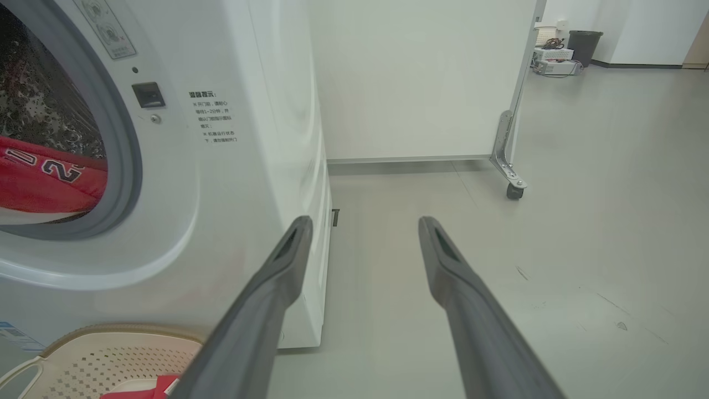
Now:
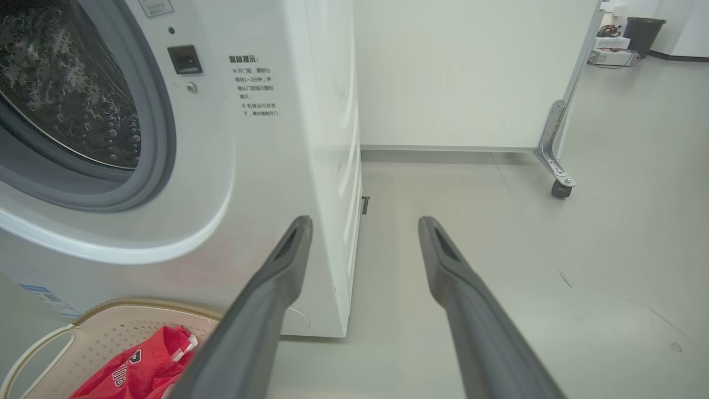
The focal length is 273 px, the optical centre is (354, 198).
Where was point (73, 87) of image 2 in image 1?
[33, 116]
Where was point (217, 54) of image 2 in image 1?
[178, 90]
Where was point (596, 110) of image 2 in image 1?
[544, 116]
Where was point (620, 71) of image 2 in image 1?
[566, 79]
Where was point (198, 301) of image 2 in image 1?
[170, 322]
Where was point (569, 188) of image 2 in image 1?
[521, 190]
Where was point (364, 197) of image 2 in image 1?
[334, 210]
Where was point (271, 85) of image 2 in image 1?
[229, 115]
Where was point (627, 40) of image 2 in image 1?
[570, 51]
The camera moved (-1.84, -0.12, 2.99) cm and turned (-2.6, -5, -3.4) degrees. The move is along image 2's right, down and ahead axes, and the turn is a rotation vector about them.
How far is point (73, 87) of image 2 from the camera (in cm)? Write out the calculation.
Match in image 1: (33, 116)
Lens distortion: too large to triangulate
Estimated depth ≈ 45.6 cm
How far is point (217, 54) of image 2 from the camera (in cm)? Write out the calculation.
Match in image 1: (178, 90)
Lens distortion: small
Corrected for the turn = (178, 90) rotated by (2.6, 5, 3.4) degrees = (214, 72)
Shift in y = 72 - 54 = 18 px
Pixels from centre = 72 - 198 = -126 px
Depth = (focal length · move down - pixels from centre · move ahead) / shift = (273 · (-0.12) - (-126) · 2.99) / 18 = (-32.76 - (-376.74)) / 18 = 343.98 / 18 = 19.1 cm
